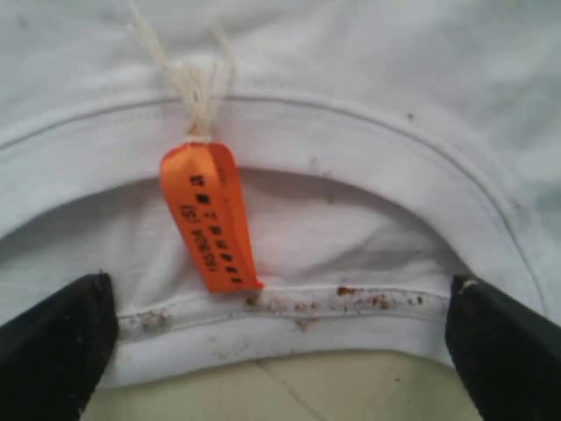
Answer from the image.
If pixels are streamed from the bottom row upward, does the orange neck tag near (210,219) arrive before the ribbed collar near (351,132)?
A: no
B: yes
B: yes
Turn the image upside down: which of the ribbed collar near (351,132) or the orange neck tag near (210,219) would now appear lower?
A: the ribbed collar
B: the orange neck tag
A: the ribbed collar
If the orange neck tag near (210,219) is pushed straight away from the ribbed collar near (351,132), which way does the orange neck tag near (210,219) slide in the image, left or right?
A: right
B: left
B: left
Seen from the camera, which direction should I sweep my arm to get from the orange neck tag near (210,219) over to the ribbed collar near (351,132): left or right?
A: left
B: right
B: right
